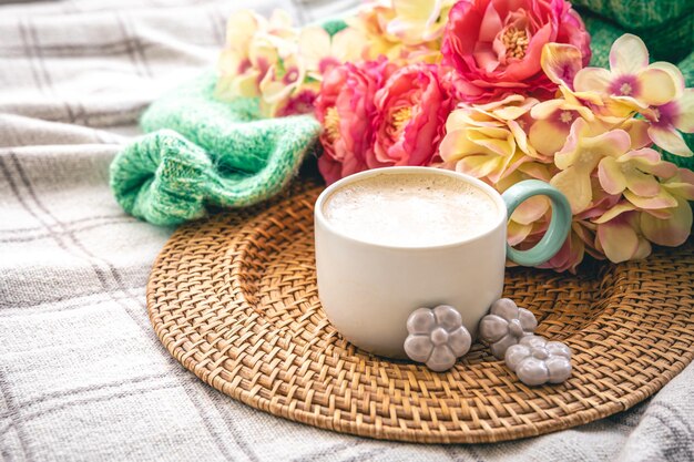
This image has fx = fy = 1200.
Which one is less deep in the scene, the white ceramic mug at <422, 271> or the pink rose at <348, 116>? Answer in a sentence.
The white ceramic mug is in front.
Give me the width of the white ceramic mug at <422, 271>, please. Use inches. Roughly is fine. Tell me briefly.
5 inches wide.
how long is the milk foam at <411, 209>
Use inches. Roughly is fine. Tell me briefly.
close to 3 inches
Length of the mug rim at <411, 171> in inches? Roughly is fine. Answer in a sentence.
That's around 4 inches.
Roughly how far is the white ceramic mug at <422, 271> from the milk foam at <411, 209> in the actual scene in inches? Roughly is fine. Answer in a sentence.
It's about 2 inches.
